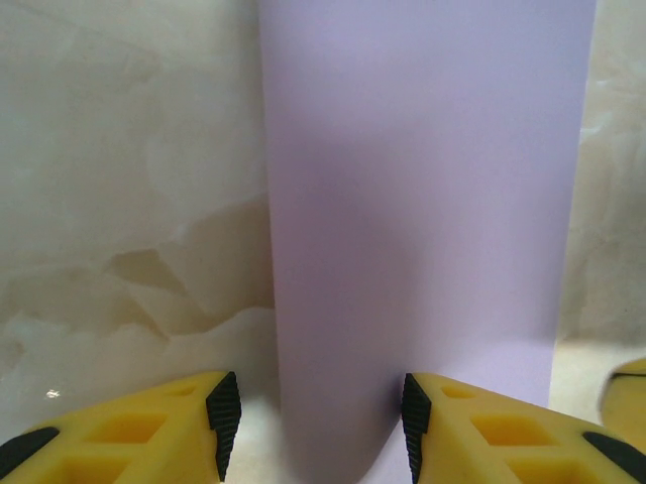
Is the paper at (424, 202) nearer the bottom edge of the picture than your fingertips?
No.
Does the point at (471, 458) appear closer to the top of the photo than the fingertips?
No.
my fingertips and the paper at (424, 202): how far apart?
2.1 in.
